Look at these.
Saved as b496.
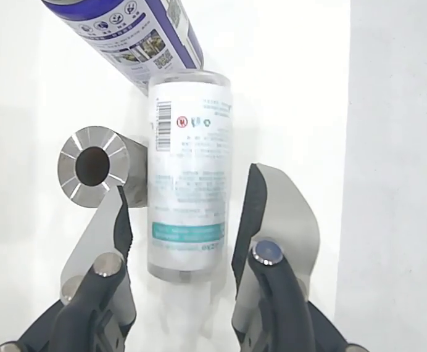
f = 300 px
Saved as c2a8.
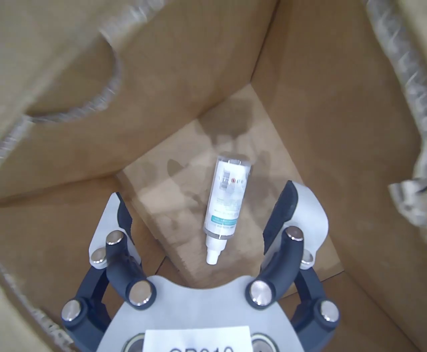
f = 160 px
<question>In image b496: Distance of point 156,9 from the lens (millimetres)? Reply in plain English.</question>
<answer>The estimated depth of point 156,9 from the camera is 119mm.</answer>
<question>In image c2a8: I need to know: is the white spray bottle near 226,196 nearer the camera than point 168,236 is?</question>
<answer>yes</answer>
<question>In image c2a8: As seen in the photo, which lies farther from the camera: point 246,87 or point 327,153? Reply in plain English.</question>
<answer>Of point 246,87 and point 327,153, the one with the larger depth is point 246,87.</answer>
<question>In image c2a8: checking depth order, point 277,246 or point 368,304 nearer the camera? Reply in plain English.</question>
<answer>Weighing point 277,246 against point 368,304 for camera distance, the nearer is point 277,246.</answer>
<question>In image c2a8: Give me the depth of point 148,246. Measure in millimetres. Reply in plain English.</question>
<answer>From where the picture was taken, point 148,246 is about 228mm away.</answer>
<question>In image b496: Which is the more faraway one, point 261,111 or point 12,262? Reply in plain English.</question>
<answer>Of point 261,111 and point 12,262, the more remote from the camera is point 12,262.</answer>
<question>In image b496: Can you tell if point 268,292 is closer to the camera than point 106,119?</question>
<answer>yes</answer>
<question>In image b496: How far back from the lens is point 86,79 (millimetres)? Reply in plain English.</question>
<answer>From where the picture was taken, point 86,79 is about 197mm away.</answer>
